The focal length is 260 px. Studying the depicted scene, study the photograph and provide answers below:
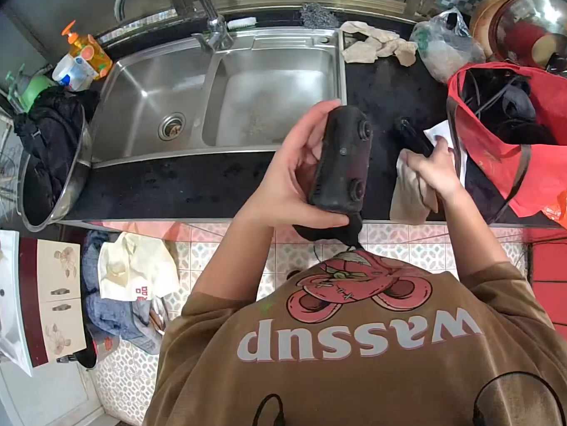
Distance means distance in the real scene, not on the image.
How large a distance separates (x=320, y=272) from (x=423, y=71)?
60.0 centimetres

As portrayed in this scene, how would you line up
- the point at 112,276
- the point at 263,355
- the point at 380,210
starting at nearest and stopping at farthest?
the point at 263,355 < the point at 380,210 < the point at 112,276

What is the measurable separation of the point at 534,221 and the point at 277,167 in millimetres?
2032

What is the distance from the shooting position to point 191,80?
79.8 cm

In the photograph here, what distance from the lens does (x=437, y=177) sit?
0.353 metres

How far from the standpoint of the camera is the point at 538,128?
0.340 m

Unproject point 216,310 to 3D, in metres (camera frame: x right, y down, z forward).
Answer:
(-0.087, 0.119, 0.299)

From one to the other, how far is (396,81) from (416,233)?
1009mm

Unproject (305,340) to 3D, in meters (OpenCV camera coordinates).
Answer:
(0.015, 0.106, 0.194)

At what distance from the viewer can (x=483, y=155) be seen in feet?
1.405

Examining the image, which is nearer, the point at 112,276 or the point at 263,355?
the point at 263,355

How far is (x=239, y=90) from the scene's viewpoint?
687mm

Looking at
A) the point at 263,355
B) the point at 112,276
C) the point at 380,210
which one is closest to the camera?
the point at 263,355

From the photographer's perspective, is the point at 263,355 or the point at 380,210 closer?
the point at 263,355

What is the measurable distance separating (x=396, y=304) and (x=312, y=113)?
0.640 ft

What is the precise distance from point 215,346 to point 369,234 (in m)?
1.223

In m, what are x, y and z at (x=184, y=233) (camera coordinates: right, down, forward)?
(-0.580, 0.111, 1.414)

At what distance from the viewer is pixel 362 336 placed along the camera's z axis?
186 mm

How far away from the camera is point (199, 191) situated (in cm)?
54.0

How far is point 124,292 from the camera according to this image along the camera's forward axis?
100.5 centimetres

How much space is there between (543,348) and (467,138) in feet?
1.547

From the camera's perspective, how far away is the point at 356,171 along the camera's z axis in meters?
0.231
